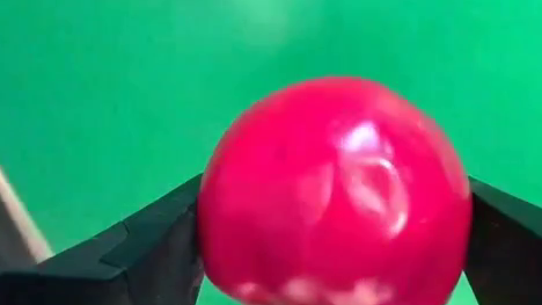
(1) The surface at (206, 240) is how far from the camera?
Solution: 9.2 centimetres.
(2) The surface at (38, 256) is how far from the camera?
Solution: 28.5 centimetres.
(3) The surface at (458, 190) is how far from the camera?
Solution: 8.7 centimetres.
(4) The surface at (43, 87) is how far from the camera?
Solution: 24.9 centimetres.
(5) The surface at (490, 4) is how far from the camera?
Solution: 19.2 centimetres.
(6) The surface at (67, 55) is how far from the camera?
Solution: 24.0 centimetres.
